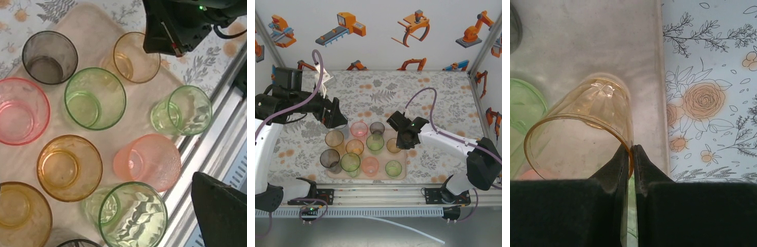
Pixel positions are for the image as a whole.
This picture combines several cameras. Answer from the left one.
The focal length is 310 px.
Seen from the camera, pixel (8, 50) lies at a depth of 467 millimeters.
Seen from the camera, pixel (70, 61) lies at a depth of 440 millimeters.
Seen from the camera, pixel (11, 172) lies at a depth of 439 millimeters.
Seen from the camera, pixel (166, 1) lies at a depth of 358 millimeters.
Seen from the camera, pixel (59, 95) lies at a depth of 481 millimeters.
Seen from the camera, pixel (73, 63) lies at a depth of 431 millimeters.
